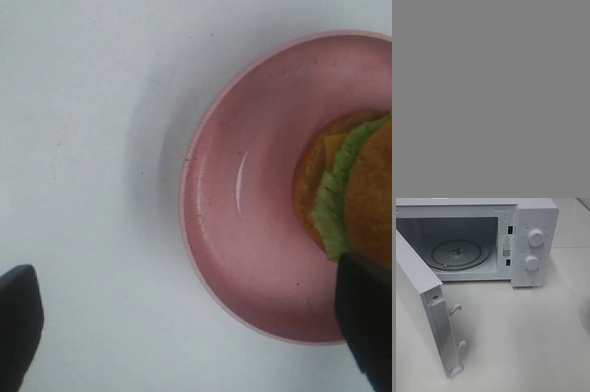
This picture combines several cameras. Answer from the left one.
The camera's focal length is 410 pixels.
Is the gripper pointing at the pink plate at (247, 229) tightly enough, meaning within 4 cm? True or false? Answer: False
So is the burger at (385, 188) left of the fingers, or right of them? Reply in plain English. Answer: Compared with the jaws, the burger at (385, 188) is off to the right.
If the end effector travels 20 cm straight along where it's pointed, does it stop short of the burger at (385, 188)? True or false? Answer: False
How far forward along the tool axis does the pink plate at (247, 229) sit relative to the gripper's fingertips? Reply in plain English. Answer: Ignoring sideways offset, the pink plate at (247, 229) is ahead of the fingertips along the gripper's axis by 134 mm.
